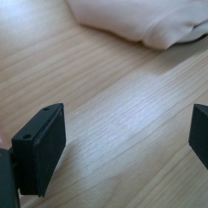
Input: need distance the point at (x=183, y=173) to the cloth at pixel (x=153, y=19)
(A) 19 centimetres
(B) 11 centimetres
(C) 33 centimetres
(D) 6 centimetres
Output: (B) 11 centimetres
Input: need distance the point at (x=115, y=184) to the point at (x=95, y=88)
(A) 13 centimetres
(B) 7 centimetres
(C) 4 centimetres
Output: (B) 7 centimetres
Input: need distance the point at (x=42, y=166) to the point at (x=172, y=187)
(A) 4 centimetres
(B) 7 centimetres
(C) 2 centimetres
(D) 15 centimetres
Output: (B) 7 centimetres
